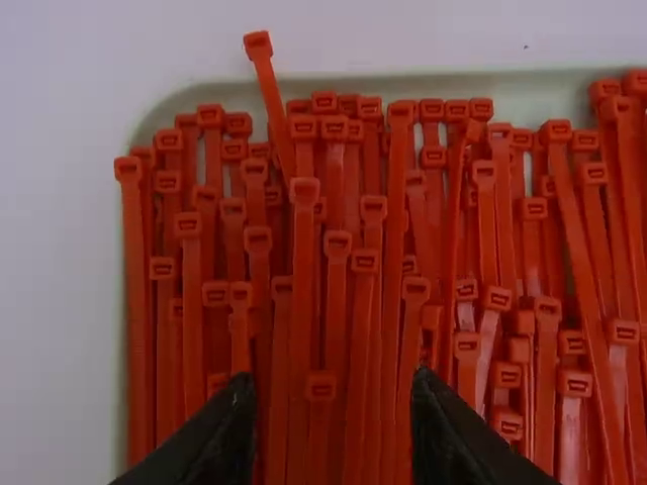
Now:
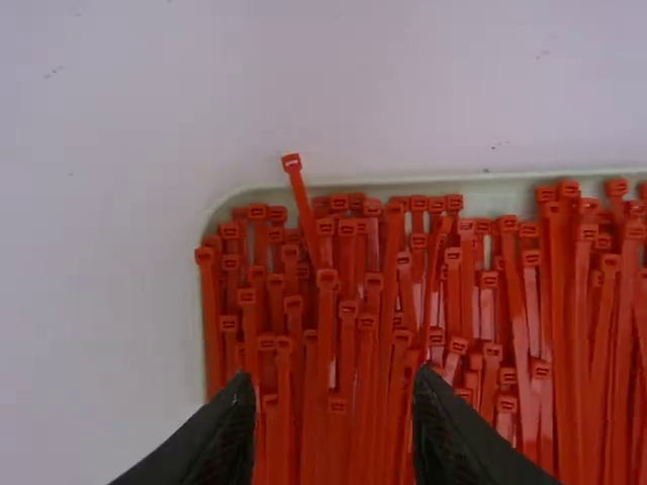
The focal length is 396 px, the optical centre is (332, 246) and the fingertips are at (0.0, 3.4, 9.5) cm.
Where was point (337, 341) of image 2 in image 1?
[320, 289]
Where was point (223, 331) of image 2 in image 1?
[155, 280]
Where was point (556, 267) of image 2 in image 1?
[629, 186]
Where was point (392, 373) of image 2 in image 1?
[403, 340]
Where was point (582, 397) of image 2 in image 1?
out of view
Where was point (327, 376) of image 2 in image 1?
[305, 343]
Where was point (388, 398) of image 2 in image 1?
[398, 377]
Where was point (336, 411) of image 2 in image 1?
[320, 397]
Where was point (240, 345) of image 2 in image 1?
[177, 298]
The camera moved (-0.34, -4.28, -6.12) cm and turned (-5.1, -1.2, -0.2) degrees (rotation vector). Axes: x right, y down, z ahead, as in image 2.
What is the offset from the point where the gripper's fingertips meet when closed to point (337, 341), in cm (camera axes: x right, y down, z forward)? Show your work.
In image 1: (320, 289)
Lens distortion: small
Corrected for the turn = (320, 289) rotated by (5.1, 1.2, 0.2) degrees = (328, 254)
Parallax in y = 254 - 341 = -87 px
Pixels from centre = 254 - 246 = 8 px
Depth = (focal length * move down - pixels from centre * move ahead) / parallax = (396 * (-4.28) - 8 * (-6.12)) / (-87) = (-1694.88 - (-48.96)) / (-87) = -1645.92 / (-87) = 18.9 cm
Right of the camera = (x - centre x) * depth / focal length = (337 - 332) * 18.9 / 396 = 0.2 cm
Down from the camera = (y - centre y) * depth / focal length = (341 - 246) * 18.9 / 396 = 4.5 cm
Offset = (right, down, depth) - fingertips = (0.2, 4.5, 18.9) - (0.0, 3.4, 9.5) = (0.2, 1.1, 9.4) cm
Would closing now pinch that exact spot? no
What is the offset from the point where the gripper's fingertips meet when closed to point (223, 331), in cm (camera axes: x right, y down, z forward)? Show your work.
In image 1: (155, 280)
Lens distortion: small
Corrected for the turn = (155, 280) rotated by (5.1, 1.2, 0.2) degrees = (165, 244)
Parallax in y = 244 - 331 = -87 px
Pixels from centre = 244 - 246 = -2 px
Depth = (focal length * move down - pixels from centre * move ahead) / parallax = (396 * (-4.28) - (-2) * (-6.12)) / (-87) = (-1694.88 - 12.24) / (-87) = -1707.12 / (-87) = 19.6 cm
Right of the camera = (x - centre x) * depth / focal length = (223 - 332) * 19.6 / 396 = -5.4 cm
Down from the camera = (y - centre y) * depth / focal length = (331 - 246) * 19.6 / 396 = 4.2 cm
Offset = (right, down, depth) - fingertips = (-5.4, 4.2, 19.6) - (0.0, 3.4, 9.5) = (-5.4, 0.8, 10.1) cm
Would closing now pinch that exact spot? no
